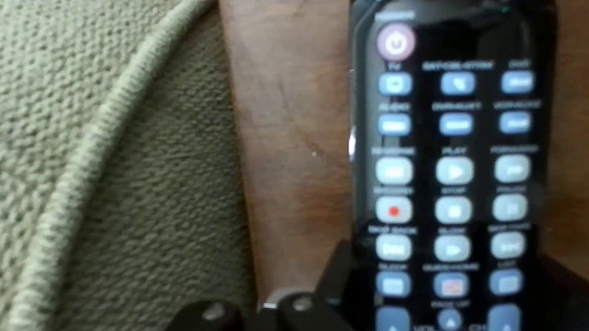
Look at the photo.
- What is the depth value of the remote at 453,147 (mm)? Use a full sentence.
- Relative to the camera, the remote at 453,147 sits at a depth of 130 millimetres.
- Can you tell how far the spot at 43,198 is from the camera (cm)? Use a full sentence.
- The spot at 43,198 sits 14.1 centimetres from the camera.
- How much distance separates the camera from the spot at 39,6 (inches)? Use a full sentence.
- The estimated depth of the spot at 39,6 from the camera is 7.1 inches.
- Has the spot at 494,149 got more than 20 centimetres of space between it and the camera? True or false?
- False.
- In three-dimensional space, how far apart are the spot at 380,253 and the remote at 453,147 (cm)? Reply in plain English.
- Straight-line distance, the spot at 380,253 to the remote at 453,147: 3.1 centimetres.
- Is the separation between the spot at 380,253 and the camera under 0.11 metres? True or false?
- False.
